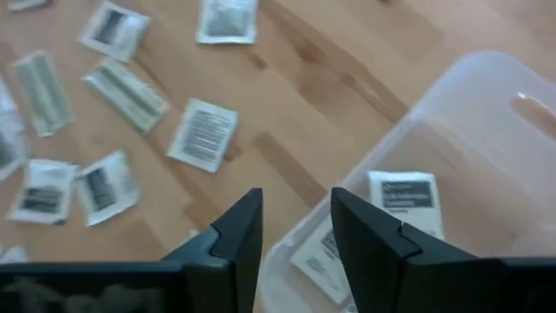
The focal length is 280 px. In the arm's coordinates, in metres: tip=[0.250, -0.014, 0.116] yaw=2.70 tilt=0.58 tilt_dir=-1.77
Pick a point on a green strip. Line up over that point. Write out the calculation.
Green strip: pixel (105, 72)
Spot straight below the gripper: (313, 207)
Offset right in the image ≈ -0.198 m
Offset up in the image ≈ 0.127 m
Image right, in the arm's axes = (cos(yaw), sin(yaw)) = (cos(2.70), sin(2.70)) = (-0.904, 0.427)
Image up, in the arm's axes = (-sin(yaw), cos(yaw)) = (-0.427, -0.904)
Move = offset right × image right + offset up × image up = -0.198 × (-0.904, 0.427) + 0.127 × (-0.427, -0.904) = (0.125, -0.199) m
Goal = tip + move = (0.250, -0.014) + (0.125, -0.199) = (0.375, -0.213) m
Length of the move = √(0.125² + (-0.199)²) = 0.235 m
Already lined up (within 0.02 m)? 0.235 ≥ 0.02, so no
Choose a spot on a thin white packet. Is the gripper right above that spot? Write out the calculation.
Thin white packet: pixel (41, 204)
Spot straight below the gripper: (313, 207)
Offset right in the image ≈ -0.244 m
Offset up in the image ≈ 0.000 m
Image right, in the arm's axes = (cos(yaw), sin(yaw)) = (cos(2.70), sin(2.70)) = (-0.904, 0.427)
Image up, in the arm's axes = (-sin(yaw), cos(yaw)) = (-0.427, -0.904)
Move = offset right × image right + offset up × image up = -0.244 × (-0.904, 0.427) + 0.000 × (-0.427, -0.904) = (0.221, -0.104) m
Goal = tip + move = (0.250, -0.014) + (0.221, -0.104) = (0.471, -0.118) m
Length of the move = √(0.221² + (-0.104)²) = 0.244 m
Lined up (within 0.02 m)? 0.244 ≥ 0.02, so no
